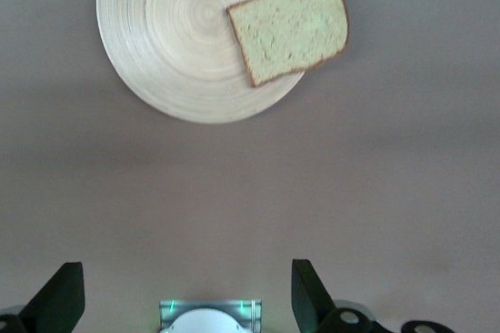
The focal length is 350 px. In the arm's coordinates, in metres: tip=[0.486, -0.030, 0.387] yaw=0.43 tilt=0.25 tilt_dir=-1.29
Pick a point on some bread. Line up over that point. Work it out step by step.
Bread: at (291, 30)
Where the gripper would land: (213, 91)
Gap right in the image ~ 0.104 m
Gap up in the image ~ 0.085 m
Image right, in the arm's axes = (cos(yaw), sin(yaw)) = (cos(0.43), sin(0.43)) = (0.909, 0.417)
Image up, in the arm's axes = (-sin(yaw), cos(yaw)) = (-0.417, 0.909)
Move = gap right * image right + gap up * image up = 0.104 * (0.909, 0.417) + 0.085 * (-0.417, 0.909) = (0.059, 0.121) m
Goal = tip + move = (0.486, -0.030) + (0.059, 0.121) = (0.545, 0.091) m
Distance to move = sqrt(0.059**2 + 0.121**2) = 0.135 m
Lined up already (within 0.02 m)? 0.135 >= 0.02, so no
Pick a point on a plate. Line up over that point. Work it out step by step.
Plate: at (173, 21)
Where the gripper would land: (213, 91)
Gap right in the image ~ -0.055 m
Gap up in the image ~ 0.099 m
Image right, in the arm's axes = (cos(yaw), sin(yaw)) = (cos(0.43), sin(0.43)) = (0.909, 0.417)
Image up, in the arm's axes = (-sin(yaw), cos(yaw)) = (-0.417, 0.909)
Move = gap right * image right + gap up * image up = -0.055 * (0.909, 0.417) + 0.099 * (-0.417, 0.909) = (-0.091, 0.067) m
Goal = tip + move = (0.486, -0.030) + (-0.091, 0.067) = (0.395, 0.037) m
Distance to move = sqrt((-0.091)**2 + 0.067**2) = 0.113 m
Lined up already (within 0.02 m)? 0.113 >= 0.02, so no
